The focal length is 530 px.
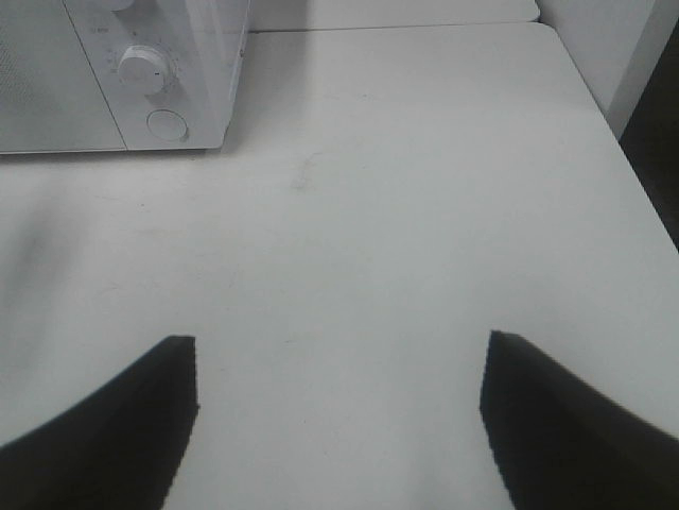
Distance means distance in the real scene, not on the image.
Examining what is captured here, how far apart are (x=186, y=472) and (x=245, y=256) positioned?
0.568ft

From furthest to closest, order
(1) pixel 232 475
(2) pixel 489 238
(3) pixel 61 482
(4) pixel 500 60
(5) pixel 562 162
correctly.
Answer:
1. (4) pixel 500 60
2. (5) pixel 562 162
3. (2) pixel 489 238
4. (1) pixel 232 475
5. (3) pixel 61 482

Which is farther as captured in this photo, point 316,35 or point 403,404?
point 316,35

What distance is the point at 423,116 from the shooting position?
1.865ft

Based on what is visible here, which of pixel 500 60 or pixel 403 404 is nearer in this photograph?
pixel 403 404

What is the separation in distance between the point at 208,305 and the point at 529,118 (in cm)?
38.1

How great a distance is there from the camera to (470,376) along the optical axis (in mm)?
376

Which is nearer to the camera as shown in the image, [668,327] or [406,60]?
[668,327]

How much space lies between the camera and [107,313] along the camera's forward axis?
41.9cm

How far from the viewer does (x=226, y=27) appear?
539mm

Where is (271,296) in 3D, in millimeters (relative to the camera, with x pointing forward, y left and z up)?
(425, 55, -50)

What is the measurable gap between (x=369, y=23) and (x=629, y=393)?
20.67 inches

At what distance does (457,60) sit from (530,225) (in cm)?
26.4

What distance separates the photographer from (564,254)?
44.4cm

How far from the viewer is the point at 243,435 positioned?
13.97 inches

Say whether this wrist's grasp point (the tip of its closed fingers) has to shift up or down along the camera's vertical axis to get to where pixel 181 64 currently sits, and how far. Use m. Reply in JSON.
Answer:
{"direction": "up", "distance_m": 0.174}

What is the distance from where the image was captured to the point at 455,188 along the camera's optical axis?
498 millimetres

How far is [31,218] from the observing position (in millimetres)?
487

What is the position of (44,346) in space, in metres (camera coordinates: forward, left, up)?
(0.402, 0.222, -0.084)

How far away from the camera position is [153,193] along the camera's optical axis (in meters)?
0.504

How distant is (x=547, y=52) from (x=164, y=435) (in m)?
0.665

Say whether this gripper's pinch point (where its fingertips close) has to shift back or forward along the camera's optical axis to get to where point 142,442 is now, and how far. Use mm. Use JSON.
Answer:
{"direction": "back", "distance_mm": 31}

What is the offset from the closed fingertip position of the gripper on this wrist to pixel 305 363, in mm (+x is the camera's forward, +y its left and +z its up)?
(266, 26, -63)

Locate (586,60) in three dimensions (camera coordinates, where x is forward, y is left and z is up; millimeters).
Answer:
(613, -282, 200)

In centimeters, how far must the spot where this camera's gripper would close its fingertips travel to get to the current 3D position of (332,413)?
25.8

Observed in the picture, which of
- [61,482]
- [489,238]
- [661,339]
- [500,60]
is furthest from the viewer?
[500,60]

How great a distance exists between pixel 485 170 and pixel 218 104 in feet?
0.857
